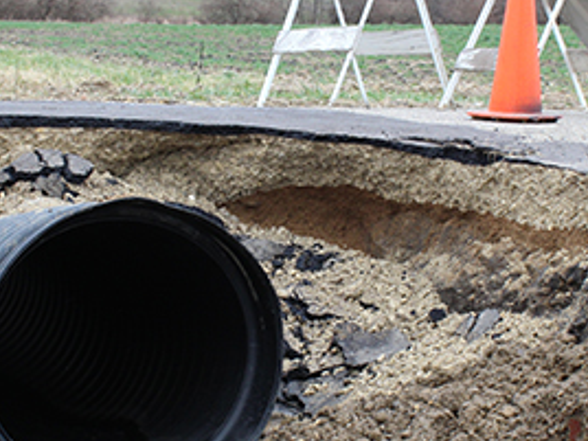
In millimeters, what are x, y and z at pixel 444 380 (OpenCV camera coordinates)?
(659, 703, 4230)

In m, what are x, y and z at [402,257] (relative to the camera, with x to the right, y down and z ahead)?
(0.60, 0.21, 5.32)

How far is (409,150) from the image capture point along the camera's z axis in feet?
17.4

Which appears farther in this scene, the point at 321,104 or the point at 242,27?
the point at 242,27

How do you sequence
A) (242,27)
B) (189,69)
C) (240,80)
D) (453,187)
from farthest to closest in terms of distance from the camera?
(242,27) → (189,69) → (240,80) → (453,187)

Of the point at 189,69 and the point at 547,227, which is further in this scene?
the point at 189,69

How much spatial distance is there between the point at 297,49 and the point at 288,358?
4.32 meters

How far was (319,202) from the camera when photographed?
563cm

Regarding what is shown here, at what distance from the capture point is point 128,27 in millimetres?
30406

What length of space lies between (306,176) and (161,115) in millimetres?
1084

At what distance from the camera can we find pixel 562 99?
34.1ft

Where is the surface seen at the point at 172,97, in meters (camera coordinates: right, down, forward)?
(-1.16, -1.17, 9.26)

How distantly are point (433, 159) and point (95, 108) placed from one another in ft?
7.53

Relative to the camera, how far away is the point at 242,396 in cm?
431

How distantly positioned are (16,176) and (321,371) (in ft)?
6.23

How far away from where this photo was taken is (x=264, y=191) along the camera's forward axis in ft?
18.6

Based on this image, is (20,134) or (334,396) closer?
(334,396)

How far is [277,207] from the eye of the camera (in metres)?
5.67

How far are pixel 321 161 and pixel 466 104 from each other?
430cm

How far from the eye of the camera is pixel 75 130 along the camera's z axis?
5.47 m

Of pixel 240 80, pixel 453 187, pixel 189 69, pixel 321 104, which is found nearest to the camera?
pixel 453 187

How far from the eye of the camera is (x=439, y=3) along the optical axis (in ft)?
129

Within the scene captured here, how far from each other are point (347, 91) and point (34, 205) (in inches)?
301
